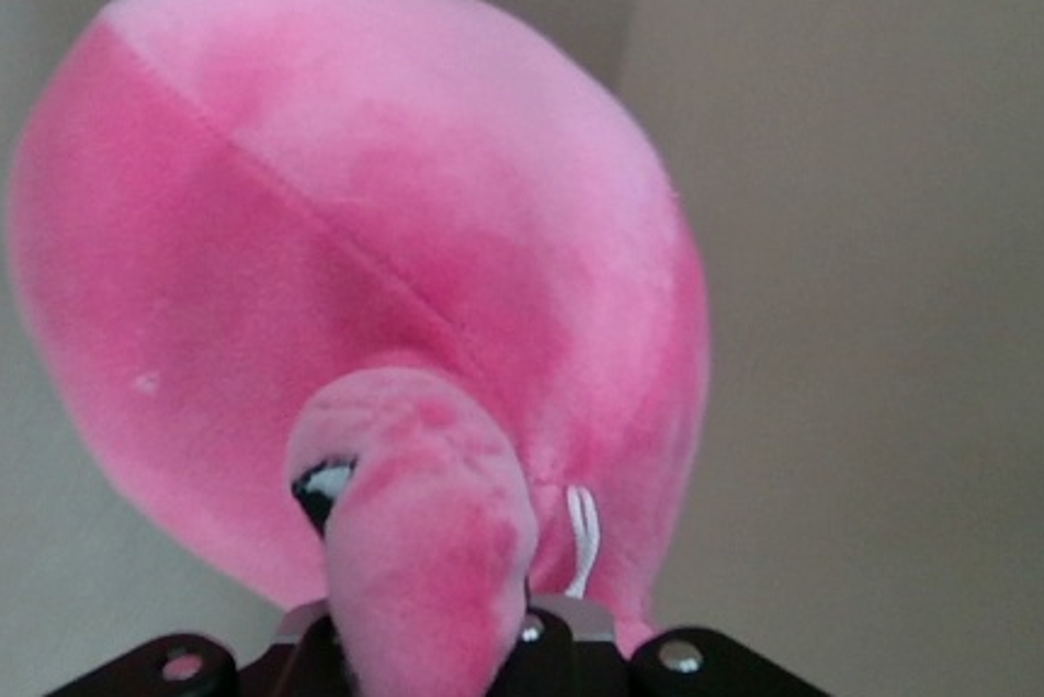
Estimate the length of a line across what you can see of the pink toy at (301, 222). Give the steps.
Real span ≈ 16.0 cm
Endpoints: (110, 8), (648, 609)
Span in the image = √((648 - 110)² + (609 - 8)²) = 807 px
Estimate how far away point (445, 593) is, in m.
0.109
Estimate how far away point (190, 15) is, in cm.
18.2
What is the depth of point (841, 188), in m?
0.404
